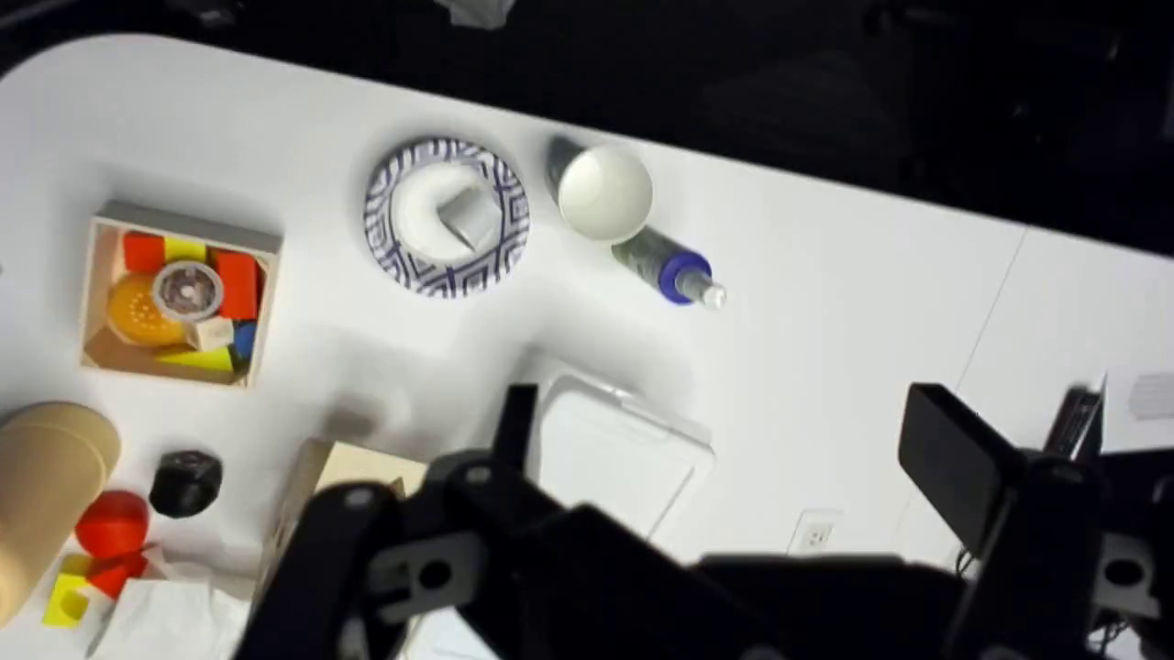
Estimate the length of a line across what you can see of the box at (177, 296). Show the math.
True size ≈ 14.3 cm
Endpoints: (166, 377), (188, 216)
Size in pixels = √((188 - 166)² + (377 - 216)²) = 162 px
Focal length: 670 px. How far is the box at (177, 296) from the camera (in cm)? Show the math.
Depth = focal length × true size / size in pixels = 670 × 14.3 / 162 = 59.1 cm
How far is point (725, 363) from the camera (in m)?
0.82
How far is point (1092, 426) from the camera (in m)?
1.04
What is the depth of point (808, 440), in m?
0.91
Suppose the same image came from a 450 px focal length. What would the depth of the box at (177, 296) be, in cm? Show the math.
Depth = focal length × true size / size in pixels = 450 × 14.3 / 162 = 39.7 cm
